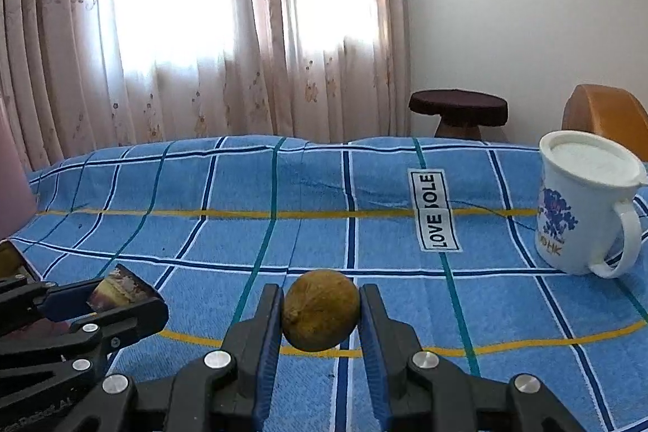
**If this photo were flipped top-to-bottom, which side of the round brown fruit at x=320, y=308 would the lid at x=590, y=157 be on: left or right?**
right

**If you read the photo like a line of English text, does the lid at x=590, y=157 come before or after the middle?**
after

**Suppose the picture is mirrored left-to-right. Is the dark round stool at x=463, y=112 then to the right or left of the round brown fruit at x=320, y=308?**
left

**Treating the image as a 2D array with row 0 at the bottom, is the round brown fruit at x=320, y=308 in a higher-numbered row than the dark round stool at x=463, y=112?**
no

